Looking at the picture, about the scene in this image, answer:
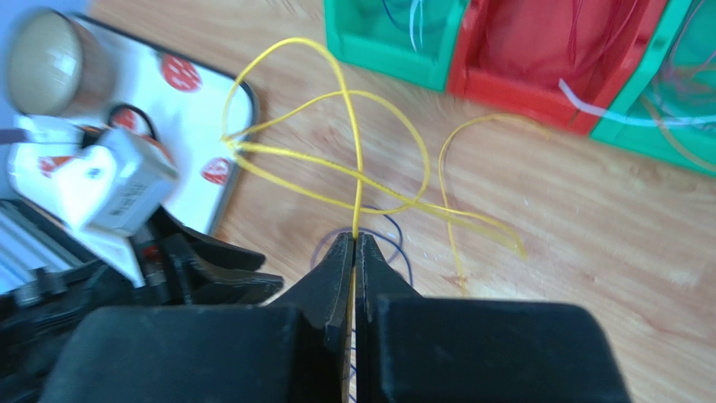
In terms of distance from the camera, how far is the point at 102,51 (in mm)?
442

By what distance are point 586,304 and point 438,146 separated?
190 millimetres

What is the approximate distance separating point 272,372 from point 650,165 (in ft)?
1.22

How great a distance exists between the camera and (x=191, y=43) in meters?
0.44

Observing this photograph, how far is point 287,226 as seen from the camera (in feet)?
1.30

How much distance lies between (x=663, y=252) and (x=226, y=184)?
0.41 meters

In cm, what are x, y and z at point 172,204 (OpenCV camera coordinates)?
(-22.2, 0.5, 44.1)

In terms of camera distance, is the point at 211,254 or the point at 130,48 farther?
the point at 130,48

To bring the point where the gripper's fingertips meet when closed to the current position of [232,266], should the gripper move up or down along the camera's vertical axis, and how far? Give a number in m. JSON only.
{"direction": "down", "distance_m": 0.036}

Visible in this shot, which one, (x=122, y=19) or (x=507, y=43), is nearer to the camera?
(x=507, y=43)

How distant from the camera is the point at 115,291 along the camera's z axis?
205mm

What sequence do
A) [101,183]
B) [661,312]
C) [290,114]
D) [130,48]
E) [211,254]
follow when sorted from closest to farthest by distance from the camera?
[101,183]
[211,254]
[661,312]
[290,114]
[130,48]

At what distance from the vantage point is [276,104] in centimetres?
40.4

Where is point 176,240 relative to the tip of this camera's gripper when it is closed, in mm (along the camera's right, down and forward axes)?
(-106, 7, 67)

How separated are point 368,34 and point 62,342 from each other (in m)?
0.35

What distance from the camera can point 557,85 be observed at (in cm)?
31.7

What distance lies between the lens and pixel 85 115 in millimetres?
488

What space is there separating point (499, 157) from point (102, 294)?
32.1cm

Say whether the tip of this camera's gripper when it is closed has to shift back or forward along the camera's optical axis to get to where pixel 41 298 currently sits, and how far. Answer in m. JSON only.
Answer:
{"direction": "forward", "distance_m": 0.041}

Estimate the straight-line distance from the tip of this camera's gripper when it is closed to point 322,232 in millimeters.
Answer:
237

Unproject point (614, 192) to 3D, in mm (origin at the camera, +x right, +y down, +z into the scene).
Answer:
(223, -6, 305)

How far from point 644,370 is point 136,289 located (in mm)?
385

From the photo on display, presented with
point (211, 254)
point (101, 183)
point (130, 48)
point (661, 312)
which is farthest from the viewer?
point (130, 48)

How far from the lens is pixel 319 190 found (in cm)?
38.6

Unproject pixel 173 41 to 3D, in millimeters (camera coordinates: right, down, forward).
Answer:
(-227, -201, 451)

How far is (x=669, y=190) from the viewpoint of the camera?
0.29 metres

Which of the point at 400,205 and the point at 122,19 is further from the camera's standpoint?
the point at 122,19
